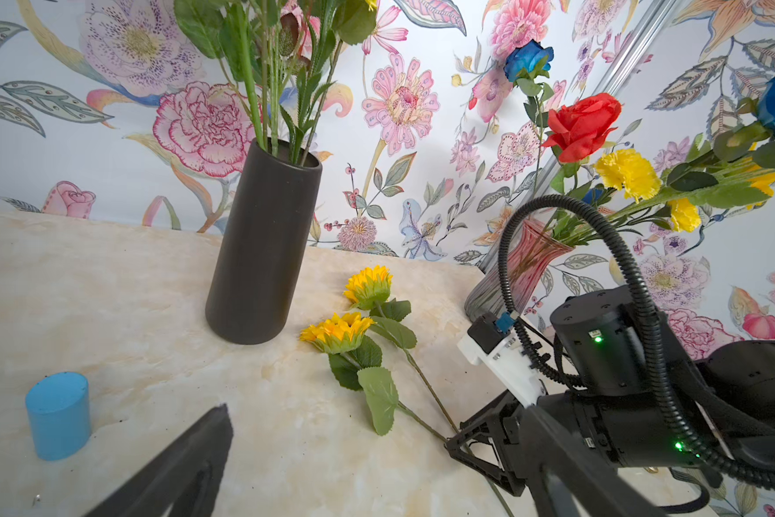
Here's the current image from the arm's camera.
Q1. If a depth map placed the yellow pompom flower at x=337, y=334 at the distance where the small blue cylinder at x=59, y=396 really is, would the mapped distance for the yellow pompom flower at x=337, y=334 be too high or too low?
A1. too low

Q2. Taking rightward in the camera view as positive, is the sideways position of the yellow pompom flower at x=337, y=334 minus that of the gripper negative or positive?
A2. negative

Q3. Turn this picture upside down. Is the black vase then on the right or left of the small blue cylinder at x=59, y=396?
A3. left

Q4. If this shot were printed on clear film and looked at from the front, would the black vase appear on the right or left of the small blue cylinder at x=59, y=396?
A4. right

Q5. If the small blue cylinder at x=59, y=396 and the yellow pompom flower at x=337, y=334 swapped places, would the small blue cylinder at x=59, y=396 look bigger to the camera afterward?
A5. no

